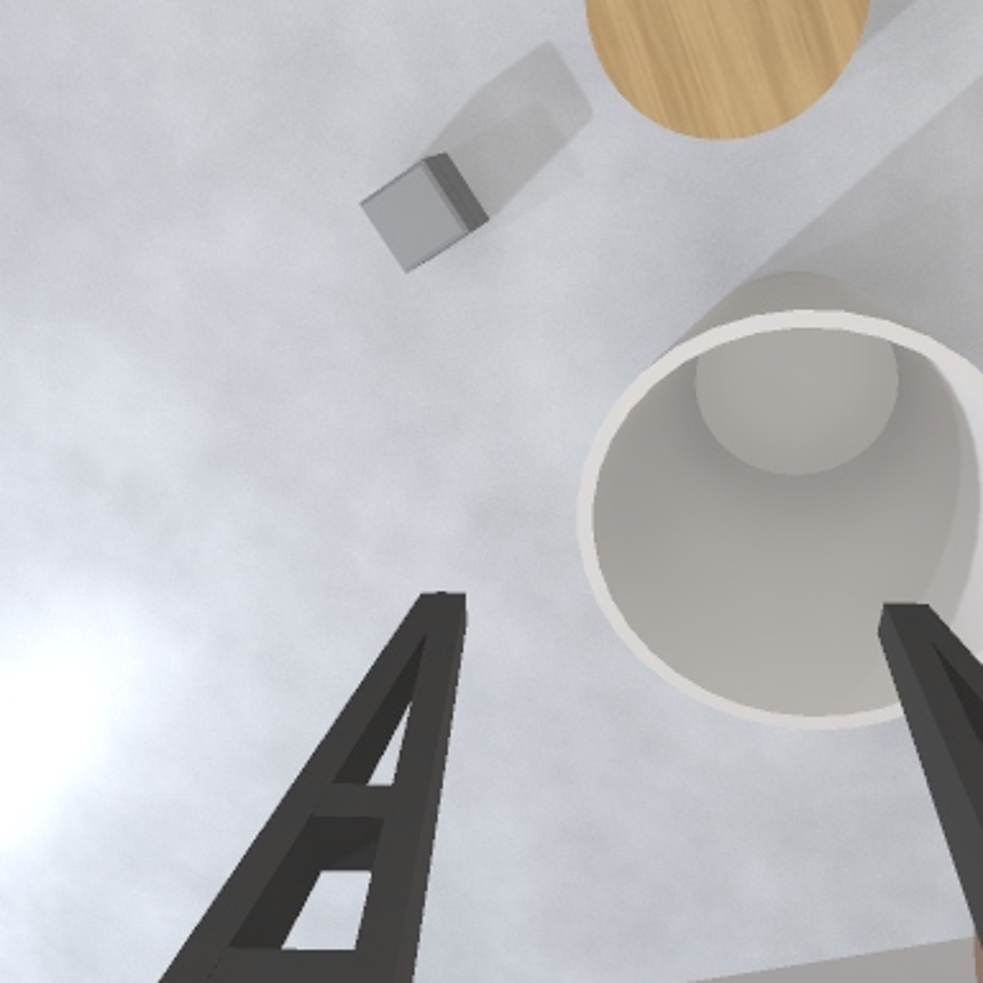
**The cube, left or right of the fingertips, and how much?
A. 0.050m to the right B. 0.050m to the left**
B. 0.050m to the left

**Compute the distance between the fingertips and the cup located at (810, 503).
A. 0.053m B. 0.160m C. 0.092m D. 0.030m**
B. 0.160m

**How far is it, along the gripper's heading, from the fingertips to the cube?
A. 0.081m B. 0.041m C. 0.158m**
C. 0.158m

